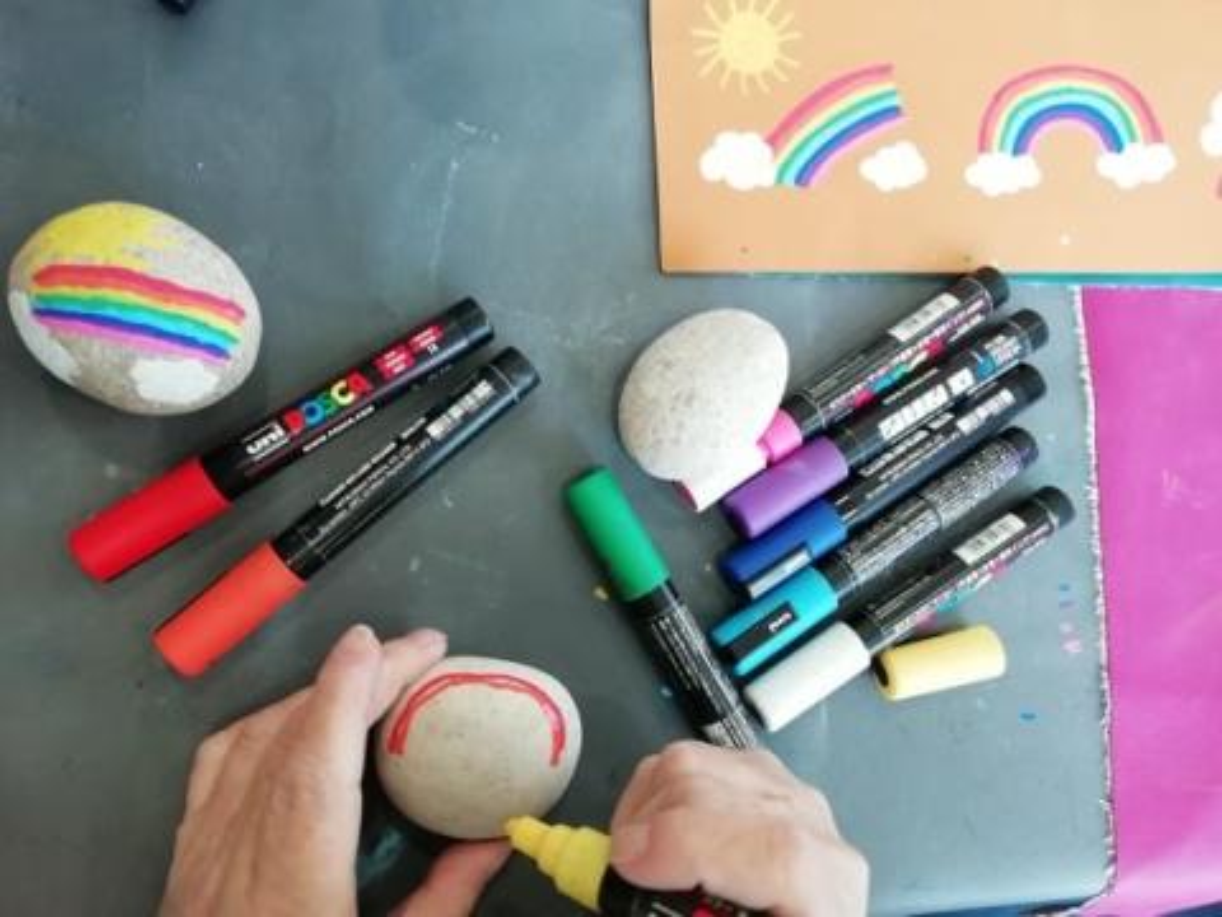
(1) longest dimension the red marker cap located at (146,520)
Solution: I'd guess 4.7 cm.
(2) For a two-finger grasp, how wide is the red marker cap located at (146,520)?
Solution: 1.8 cm, roughly.
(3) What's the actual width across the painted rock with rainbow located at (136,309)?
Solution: About 7.3 cm.
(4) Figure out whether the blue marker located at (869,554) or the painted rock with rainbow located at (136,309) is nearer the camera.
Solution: Looks like the painted rock with rainbow.
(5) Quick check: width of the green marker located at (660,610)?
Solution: roughly 1.6 cm
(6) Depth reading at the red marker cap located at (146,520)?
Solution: 49.8 cm from the camera.
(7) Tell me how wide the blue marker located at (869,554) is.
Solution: 1.5 cm wide.
